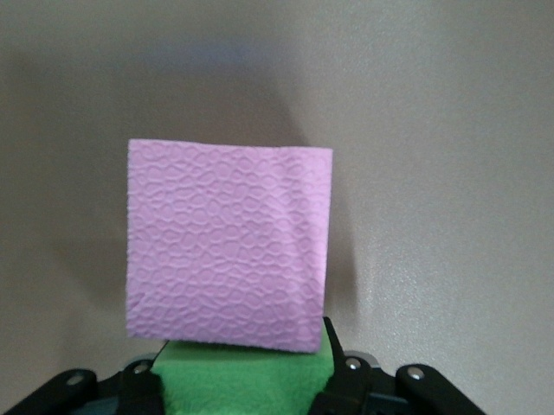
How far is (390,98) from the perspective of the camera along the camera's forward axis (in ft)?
0.502

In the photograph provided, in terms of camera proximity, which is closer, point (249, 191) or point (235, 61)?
point (249, 191)

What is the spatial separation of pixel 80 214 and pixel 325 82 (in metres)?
0.136

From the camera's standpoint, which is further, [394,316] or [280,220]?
[394,316]

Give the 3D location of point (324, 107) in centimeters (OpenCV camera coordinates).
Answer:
(2.1, -4.7, 15.5)

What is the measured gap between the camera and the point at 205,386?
10.6 cm

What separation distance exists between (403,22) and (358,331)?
145 mm

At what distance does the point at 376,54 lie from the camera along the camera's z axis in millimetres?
152

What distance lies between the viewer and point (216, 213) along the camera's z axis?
97mm

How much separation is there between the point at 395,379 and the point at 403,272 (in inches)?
2.35

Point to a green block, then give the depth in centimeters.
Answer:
(247, 381), 10.6 centimeters

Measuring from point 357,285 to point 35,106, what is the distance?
181 millimetres

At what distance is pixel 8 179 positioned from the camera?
0.549ft

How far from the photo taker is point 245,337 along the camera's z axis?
0.099 meters

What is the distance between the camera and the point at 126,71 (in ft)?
0.524

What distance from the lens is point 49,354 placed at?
0.173 metres

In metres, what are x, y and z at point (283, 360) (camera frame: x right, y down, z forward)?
(0.001, 0.049, 0.106)
